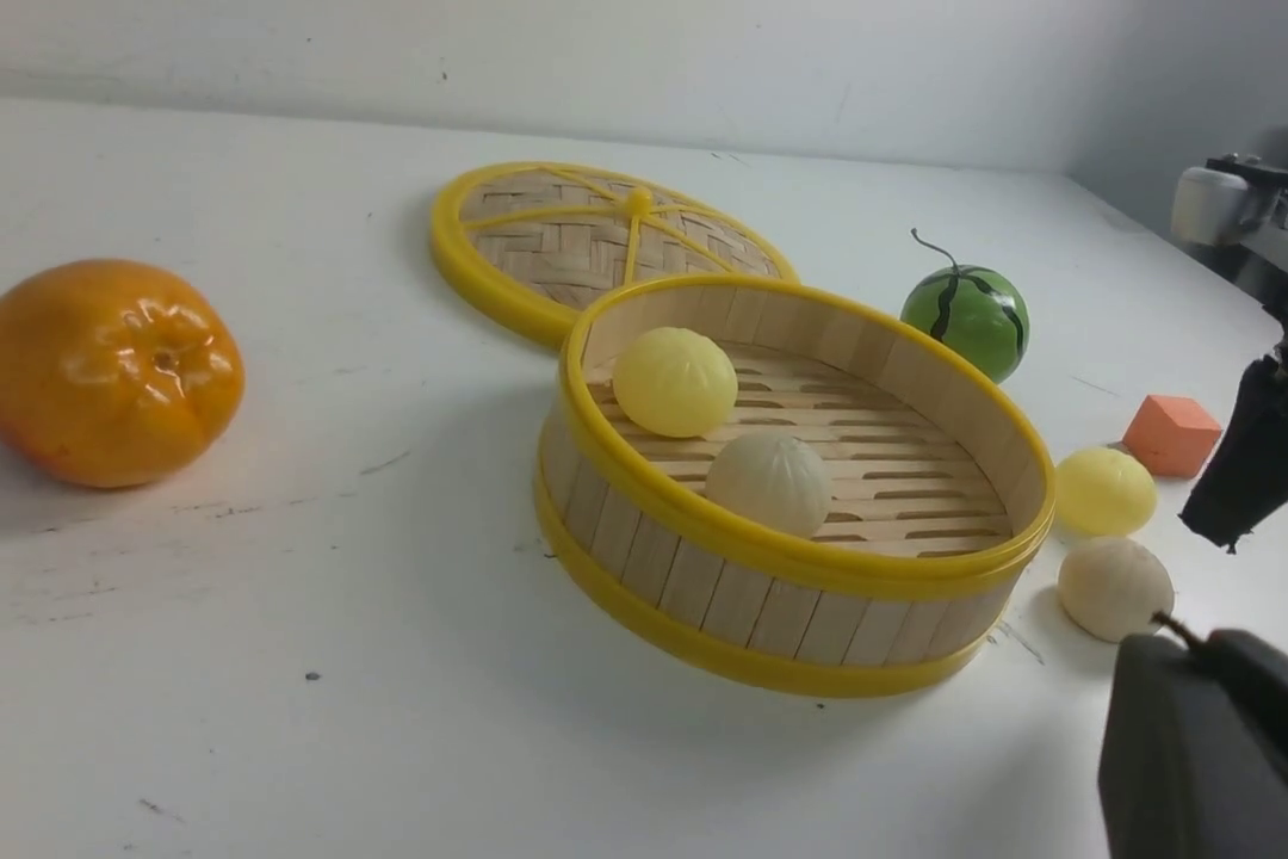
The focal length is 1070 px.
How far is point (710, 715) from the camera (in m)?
0.386
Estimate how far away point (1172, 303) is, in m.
0.915
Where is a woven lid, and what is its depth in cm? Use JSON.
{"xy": [538, 224], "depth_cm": 59.9}
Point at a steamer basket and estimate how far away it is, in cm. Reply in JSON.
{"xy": [850, 612], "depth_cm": 38.7}
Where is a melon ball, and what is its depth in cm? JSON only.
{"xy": [675, 374], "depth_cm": 45.8}
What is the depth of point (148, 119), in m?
0.630
